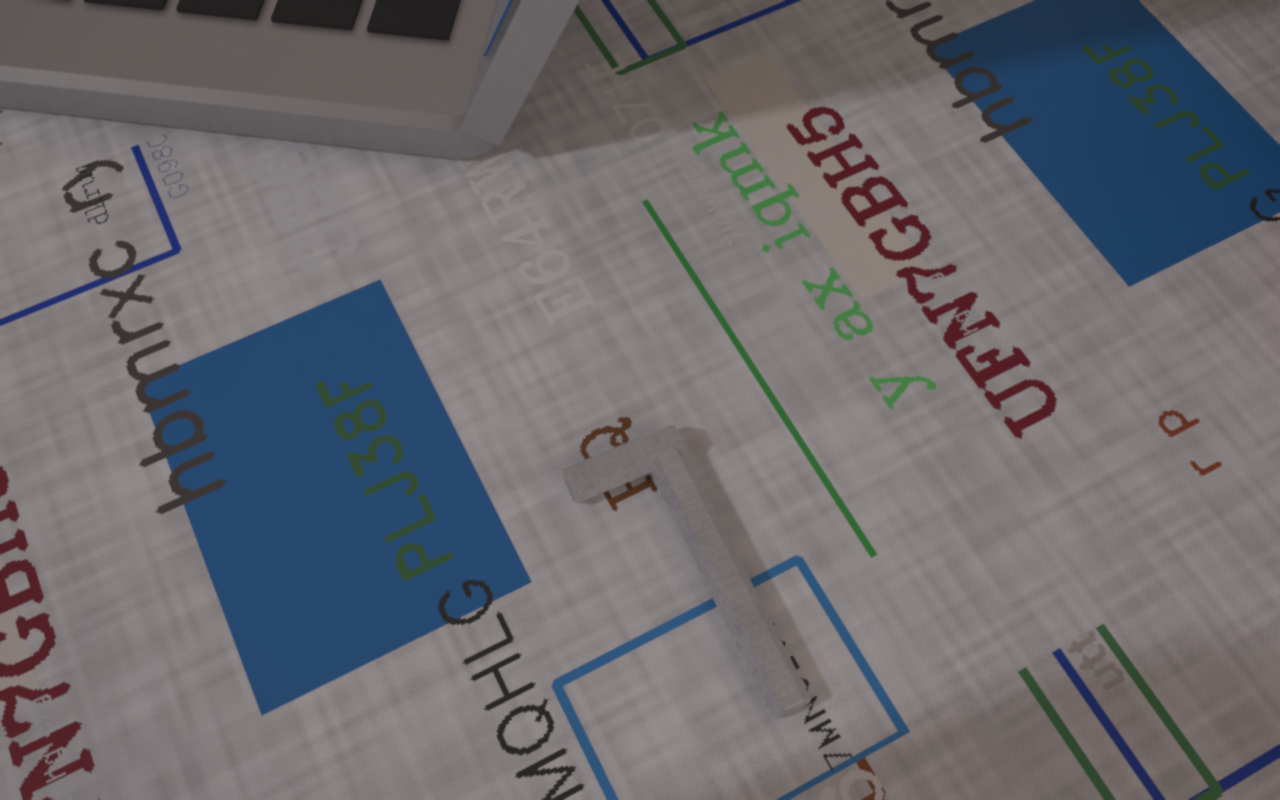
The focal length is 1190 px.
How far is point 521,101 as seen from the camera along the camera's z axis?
0.687ft

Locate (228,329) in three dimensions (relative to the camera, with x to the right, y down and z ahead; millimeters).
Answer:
(-73, -13, 213)

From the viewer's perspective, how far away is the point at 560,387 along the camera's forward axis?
0.206 meters

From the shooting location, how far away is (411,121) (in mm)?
220

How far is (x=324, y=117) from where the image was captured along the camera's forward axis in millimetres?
222

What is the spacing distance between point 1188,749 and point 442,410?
0.129 meters

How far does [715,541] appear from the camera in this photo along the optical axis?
18.7 centimetres

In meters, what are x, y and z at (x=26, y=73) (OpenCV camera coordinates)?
(-0.116, -0.062, 0.226)

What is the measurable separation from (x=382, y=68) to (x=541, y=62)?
41 mm

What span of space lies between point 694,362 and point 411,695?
0.239ft

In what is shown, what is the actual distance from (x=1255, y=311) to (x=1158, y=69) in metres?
0.057

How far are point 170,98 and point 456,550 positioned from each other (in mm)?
105

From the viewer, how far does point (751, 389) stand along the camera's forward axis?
20.6 centimetres

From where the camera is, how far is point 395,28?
227mm

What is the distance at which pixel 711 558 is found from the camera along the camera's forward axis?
18.6cm

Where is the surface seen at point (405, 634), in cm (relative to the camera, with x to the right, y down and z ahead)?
(-3.7, 3.7, 18.7)

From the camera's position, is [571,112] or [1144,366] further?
[571,112]

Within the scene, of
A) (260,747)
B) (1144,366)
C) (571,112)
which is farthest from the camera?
(571,112)

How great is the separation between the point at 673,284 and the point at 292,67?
0.083 m

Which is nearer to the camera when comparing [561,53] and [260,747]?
[260,747]

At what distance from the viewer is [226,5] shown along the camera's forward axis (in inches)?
9.08

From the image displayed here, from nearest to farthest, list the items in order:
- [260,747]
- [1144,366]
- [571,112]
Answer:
[260,747]
[1144,366]
[571,112]
